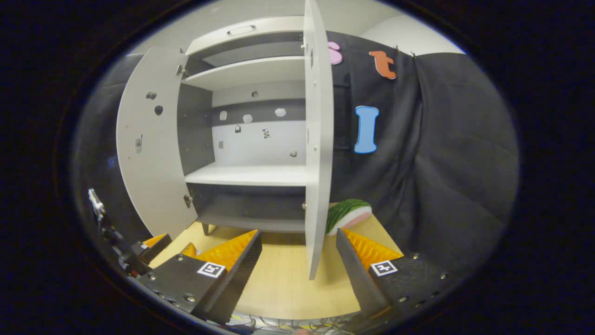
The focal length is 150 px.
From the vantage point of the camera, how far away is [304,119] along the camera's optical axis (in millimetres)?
639

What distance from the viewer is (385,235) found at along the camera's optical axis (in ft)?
1.918

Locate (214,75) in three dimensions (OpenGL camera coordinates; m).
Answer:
(-0.317, 0.411, -0.378)

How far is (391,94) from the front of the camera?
637 mm

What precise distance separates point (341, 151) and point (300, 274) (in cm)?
69.1

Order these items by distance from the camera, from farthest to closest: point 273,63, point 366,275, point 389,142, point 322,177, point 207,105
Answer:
point 389,142
point 207,105
point 273,63
point 322,177
point 366,275

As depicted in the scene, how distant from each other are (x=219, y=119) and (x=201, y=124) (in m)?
0.113

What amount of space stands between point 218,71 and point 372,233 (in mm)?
1039

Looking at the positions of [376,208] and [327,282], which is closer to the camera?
[327,282]

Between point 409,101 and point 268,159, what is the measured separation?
3.116ft

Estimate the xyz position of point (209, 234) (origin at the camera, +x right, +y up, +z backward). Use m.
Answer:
(-0.467, -0.379, -0.614)

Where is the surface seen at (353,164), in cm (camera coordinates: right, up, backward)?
(31.8, 4.7, -80.0)

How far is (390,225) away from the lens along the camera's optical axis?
0.987m

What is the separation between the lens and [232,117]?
63.6 cm

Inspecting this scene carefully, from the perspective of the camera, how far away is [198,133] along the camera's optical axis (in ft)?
1.793

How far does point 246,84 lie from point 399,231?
156.6cm

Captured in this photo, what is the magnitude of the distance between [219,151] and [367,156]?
0.823 metres

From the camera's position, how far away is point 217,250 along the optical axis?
9.5 centimetres

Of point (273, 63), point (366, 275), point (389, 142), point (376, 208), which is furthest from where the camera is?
point (376, 208)

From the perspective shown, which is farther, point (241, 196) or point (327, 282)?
point (241, 196)

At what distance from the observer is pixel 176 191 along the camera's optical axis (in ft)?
1.305

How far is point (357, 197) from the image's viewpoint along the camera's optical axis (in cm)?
88.2

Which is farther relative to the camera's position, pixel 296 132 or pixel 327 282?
pixel 296 132
